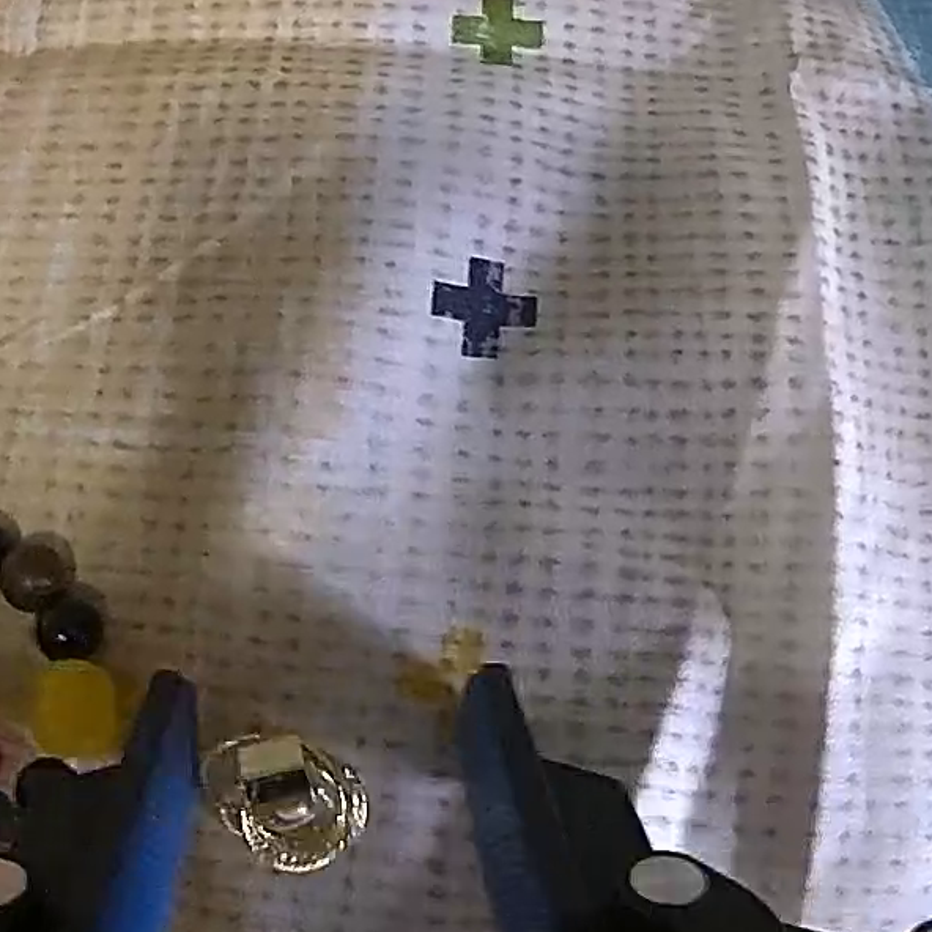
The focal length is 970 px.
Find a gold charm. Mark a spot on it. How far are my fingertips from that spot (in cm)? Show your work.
Where the fingertips would meet: pixel (353, 739), depth ≈ 12.9 cm
Gold charm: pixel (290, 805), depth ≈ 11.9 cm
Forward = object depth − fingertip depth = 11.9 − 12.9 = -1.0 cm
Right of the fingertips ≈ -0.8 cm
Down from the fingertips ≈ 0.6 cm
Distance = √(forward² + right² + down²) = √((-1.0)² + (-0.8)² + 0.6²) = 1.4 cm
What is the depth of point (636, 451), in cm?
13.1
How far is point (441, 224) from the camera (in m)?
0.146
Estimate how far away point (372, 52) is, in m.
0.160
